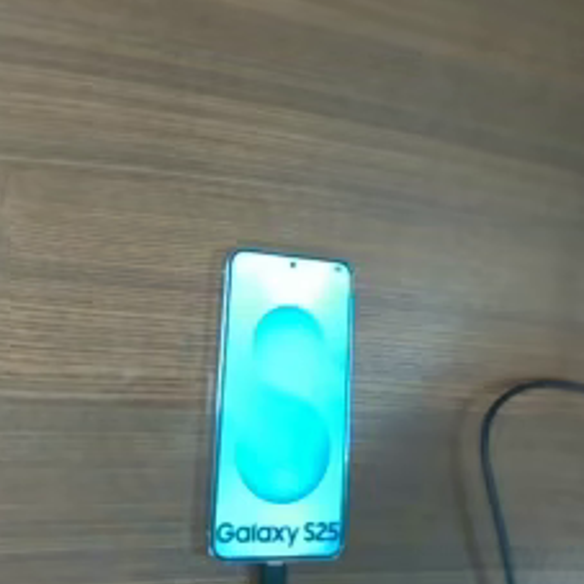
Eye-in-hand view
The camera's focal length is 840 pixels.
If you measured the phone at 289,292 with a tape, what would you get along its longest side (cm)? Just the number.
14.4
